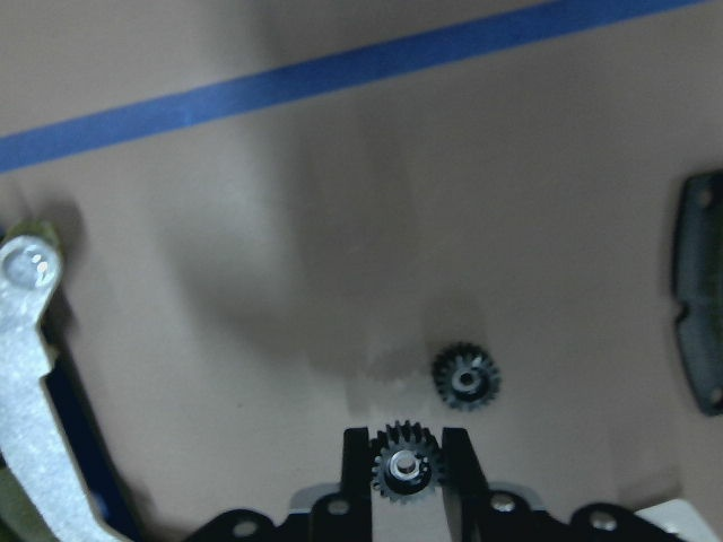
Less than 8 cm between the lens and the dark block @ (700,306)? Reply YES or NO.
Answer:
NO
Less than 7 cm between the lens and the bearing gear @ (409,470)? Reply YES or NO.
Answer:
NO
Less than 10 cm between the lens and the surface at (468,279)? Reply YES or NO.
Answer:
NO
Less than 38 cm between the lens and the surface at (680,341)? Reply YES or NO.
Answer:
YES
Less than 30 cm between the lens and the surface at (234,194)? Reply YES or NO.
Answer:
YES
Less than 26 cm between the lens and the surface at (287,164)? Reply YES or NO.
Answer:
YES
